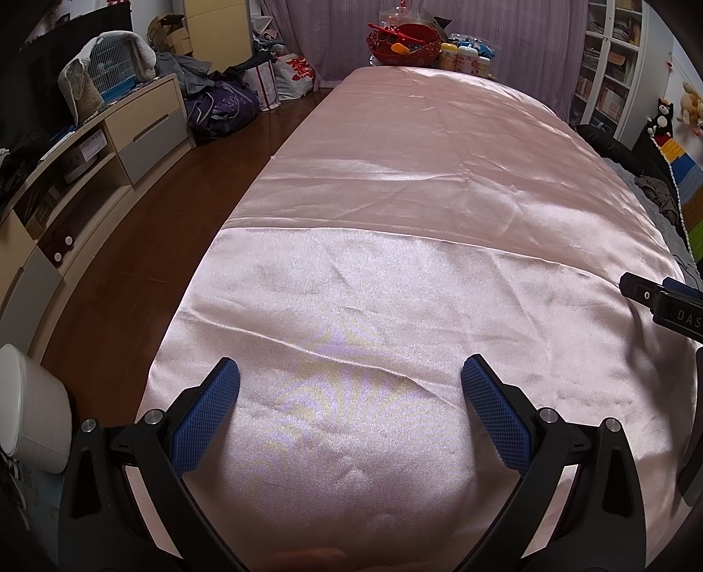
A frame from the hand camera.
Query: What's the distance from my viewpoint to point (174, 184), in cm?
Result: ~96.3 centimeters
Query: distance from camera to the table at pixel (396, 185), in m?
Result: ~0.187 meters
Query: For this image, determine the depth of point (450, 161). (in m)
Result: ~0.213 meters
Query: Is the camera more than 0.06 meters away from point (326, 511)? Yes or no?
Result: Yes
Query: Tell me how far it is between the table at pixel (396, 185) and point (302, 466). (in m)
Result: ~0.181 meters
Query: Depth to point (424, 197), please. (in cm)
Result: ~17.8 centimeters
